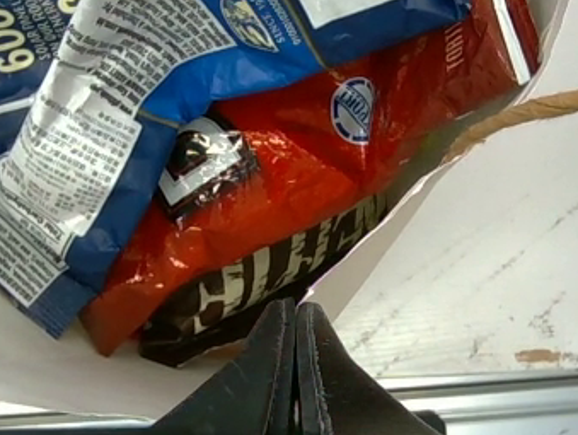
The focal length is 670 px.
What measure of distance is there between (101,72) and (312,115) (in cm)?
6.7

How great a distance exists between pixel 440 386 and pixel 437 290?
6.5 centimetres

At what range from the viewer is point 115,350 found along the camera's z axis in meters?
0.228

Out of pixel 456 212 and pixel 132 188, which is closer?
pixel 132 188

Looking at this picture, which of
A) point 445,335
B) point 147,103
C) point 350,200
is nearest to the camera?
point 147,103

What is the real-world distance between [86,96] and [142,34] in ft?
0.082

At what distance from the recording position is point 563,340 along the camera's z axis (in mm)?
456

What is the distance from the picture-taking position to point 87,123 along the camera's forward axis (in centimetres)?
19.6

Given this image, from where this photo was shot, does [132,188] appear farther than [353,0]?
Yes

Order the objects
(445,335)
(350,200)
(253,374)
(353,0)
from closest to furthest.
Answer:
(253,374) < (353,0) < (350,200) < (445,335)

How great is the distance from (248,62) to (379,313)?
296 mm

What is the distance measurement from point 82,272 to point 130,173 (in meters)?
0.036

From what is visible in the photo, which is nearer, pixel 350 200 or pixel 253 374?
pixel 253 374

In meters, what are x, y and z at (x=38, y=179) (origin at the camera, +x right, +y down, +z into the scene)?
(-0.075, -0.011, 0.203)

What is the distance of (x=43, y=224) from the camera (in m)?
0.208

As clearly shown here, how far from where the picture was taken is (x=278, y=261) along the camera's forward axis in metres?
0.236

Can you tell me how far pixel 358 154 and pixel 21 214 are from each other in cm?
10.8

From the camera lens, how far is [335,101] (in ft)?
0.708

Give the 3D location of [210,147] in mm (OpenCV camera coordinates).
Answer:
(-25, -22, 216)

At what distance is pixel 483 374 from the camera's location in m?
0.455

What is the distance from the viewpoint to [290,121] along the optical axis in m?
0.220

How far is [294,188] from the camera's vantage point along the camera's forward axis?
0.223 m

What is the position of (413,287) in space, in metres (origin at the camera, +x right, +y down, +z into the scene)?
(0.085, 0.048, 0.455)
